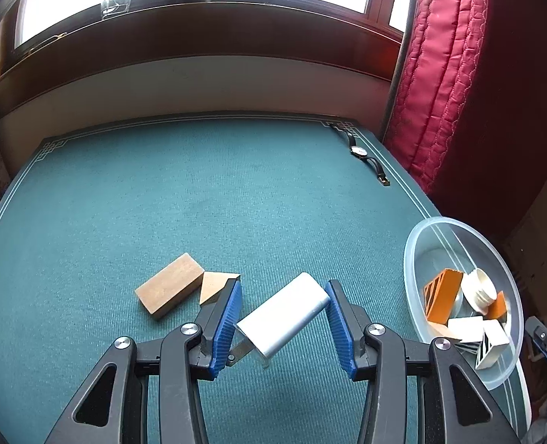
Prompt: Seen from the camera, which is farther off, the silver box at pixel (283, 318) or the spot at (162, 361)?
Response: Seen from the camera, of the silver box at pixel (283, 318) and the spot at (162, 361) the further one is the silver box at pixel (283, 318).

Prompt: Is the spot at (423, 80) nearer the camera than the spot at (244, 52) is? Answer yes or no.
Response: yes

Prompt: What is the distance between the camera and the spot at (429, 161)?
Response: The estimated depth of the spot at (429, 161) from the camera is 33.7 cm.

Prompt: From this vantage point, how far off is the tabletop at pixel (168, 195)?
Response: The depth of the tabletop at pixel (168, 195) is 25.5 cm.

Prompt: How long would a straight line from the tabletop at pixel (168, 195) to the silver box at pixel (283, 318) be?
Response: The tabletop at pixel (168, 195) and the silver box at pixel (283, 318) sit about 21.6 cm from each other.

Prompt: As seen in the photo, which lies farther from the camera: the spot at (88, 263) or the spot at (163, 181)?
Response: For the spot at (88, 263) versus the spot at (163, 181), the deeper object is the spot at (163, 181).

